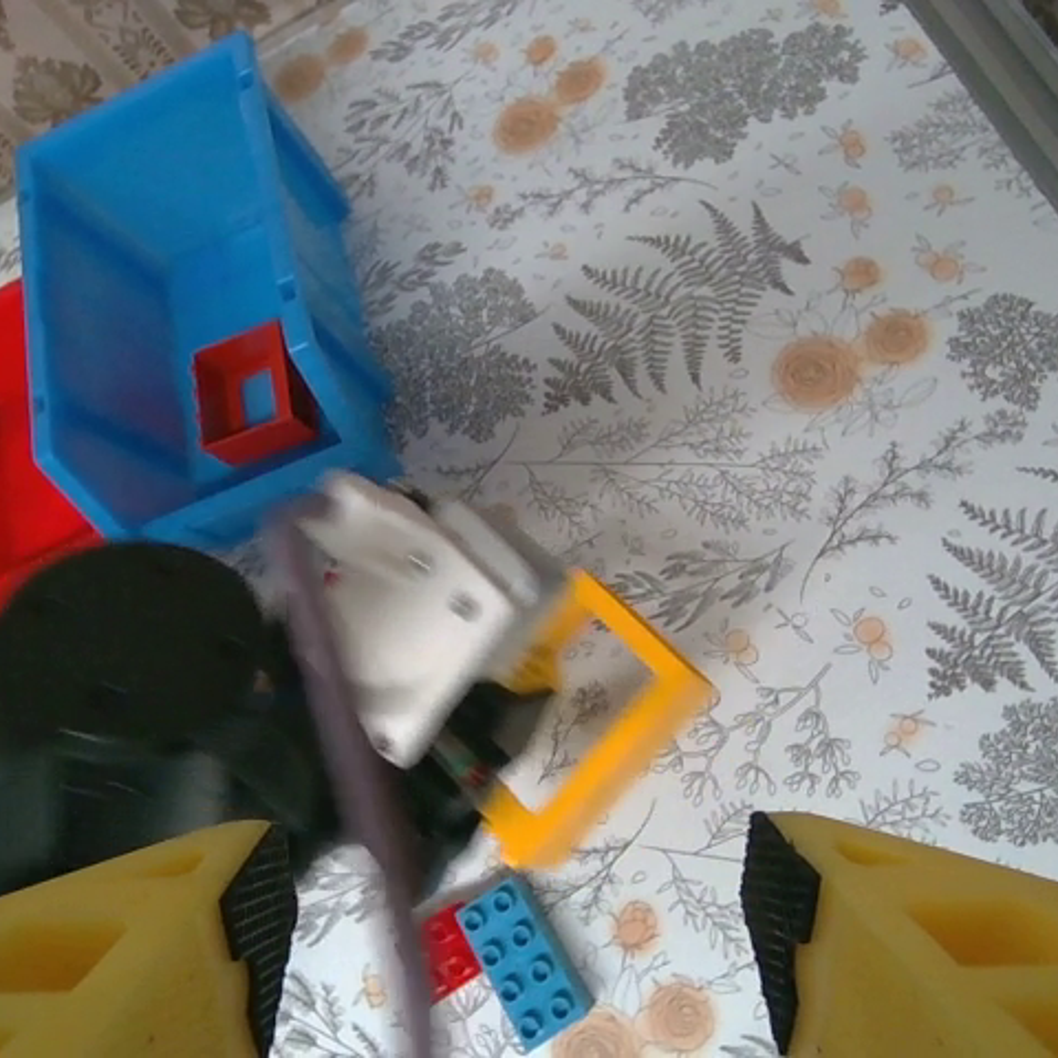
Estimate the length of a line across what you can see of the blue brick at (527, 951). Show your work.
Physical span ≈ 3.7 cm
Endpoints: (486, 977), (557, 933)
Apparent span = sqrt((557 - 486)^2 + (977 - 933)^2) = 84 px
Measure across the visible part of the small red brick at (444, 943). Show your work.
Physical span ≈ 3.3 cm
Endpoints: (436, 916), (458, 987)
Apparent span = sqrt((458 - 436)^2 + (987 - 916)^2) = 74 px
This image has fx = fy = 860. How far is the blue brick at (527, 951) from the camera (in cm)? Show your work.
Depth = focal length * physical span / apparent span = 860 * 3.7 / 84 = 37.9 cm
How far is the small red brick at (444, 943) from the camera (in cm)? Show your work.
Depth = focal length * physical span / apparent span = 860 * 3.3 / 74 = 38.4 cm
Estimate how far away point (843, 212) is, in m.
0.443
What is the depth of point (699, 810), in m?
0.385
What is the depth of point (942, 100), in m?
0.443
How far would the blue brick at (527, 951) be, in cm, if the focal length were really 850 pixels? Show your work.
Depth = focal length * physical span / apparent span = 850 * 3.7 / 84 = 37.4 cm
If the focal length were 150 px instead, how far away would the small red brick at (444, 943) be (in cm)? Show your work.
Depth = focal length * physical span / apparent span = 150 * 3.3 / 74 = 6.7 cm
